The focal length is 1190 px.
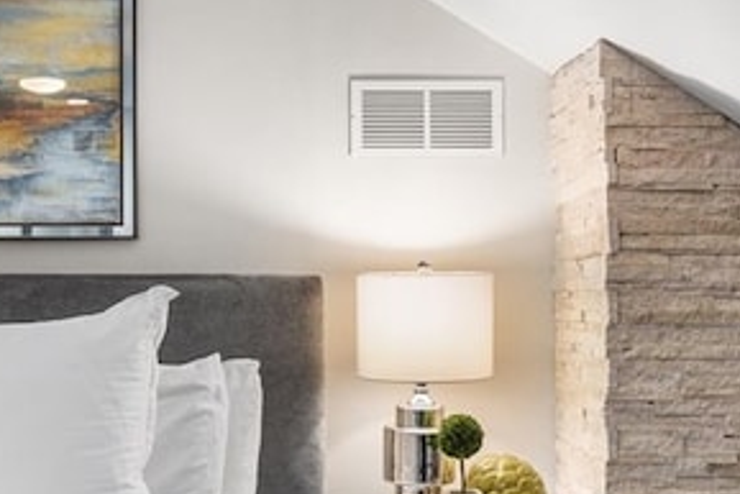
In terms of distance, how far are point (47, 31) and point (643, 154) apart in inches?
61.3

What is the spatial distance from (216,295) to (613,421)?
3.33 ft

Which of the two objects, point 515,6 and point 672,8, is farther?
point 515,6

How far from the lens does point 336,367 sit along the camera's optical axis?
10.4 feet

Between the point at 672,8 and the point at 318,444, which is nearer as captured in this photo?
the point at 672,8

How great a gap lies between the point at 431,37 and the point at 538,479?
1.19 m

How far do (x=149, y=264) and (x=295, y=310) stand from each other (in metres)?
0.44

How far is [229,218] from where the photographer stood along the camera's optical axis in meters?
3.15

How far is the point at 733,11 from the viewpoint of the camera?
2.21m

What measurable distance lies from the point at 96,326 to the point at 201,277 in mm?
615

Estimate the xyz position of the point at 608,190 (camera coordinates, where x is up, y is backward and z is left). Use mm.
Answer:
(127, -2748, -542)

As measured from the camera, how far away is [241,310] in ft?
9.78

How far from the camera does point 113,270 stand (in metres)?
3.14

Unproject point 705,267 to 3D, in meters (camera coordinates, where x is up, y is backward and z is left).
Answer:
(-0.05, -2.77, -0.77)

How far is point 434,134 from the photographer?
3182 mm

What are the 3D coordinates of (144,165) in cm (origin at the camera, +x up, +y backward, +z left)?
(22, -314, 60)

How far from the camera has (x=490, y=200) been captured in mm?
3198

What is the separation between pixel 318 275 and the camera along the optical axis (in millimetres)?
3135

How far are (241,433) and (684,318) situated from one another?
3.49 feet

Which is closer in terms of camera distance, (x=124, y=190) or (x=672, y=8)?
(x=672, y=8)

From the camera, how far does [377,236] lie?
3.18 m
